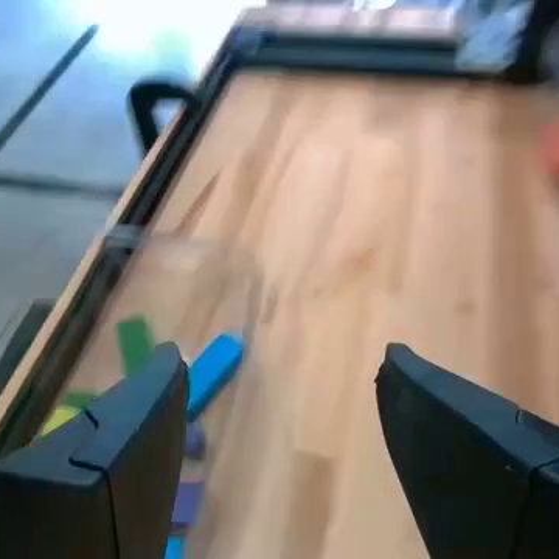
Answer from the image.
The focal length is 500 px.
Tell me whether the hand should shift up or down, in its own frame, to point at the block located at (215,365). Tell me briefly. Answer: Go down.
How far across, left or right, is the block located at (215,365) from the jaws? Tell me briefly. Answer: 2.6 cm to the left.
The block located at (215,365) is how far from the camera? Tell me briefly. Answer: The camera is 38.2 cm from the block located at (215,365).
